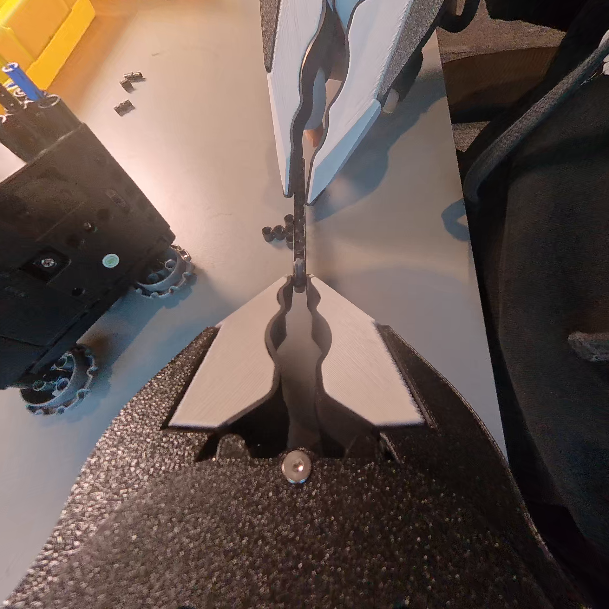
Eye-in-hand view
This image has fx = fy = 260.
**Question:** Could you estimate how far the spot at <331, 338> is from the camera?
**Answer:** 0.09 metres.

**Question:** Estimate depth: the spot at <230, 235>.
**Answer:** 0.19 metres.

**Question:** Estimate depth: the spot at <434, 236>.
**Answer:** 0.17 metres.

